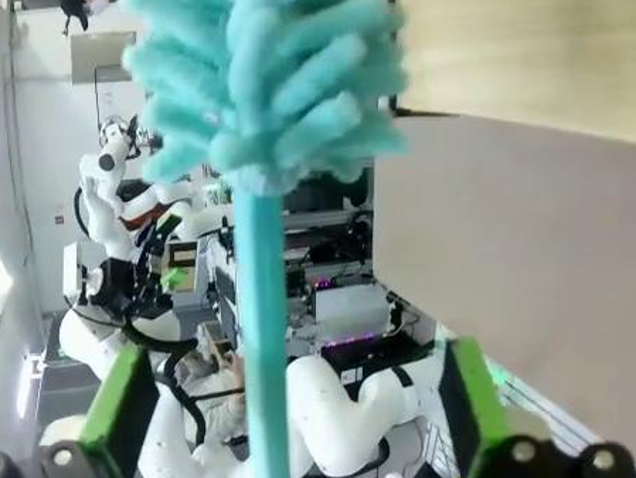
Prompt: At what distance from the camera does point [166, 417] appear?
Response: 89.4 cm

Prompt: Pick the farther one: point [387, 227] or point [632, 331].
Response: Point [387, 227]

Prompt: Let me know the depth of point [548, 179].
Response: 63.1 cm

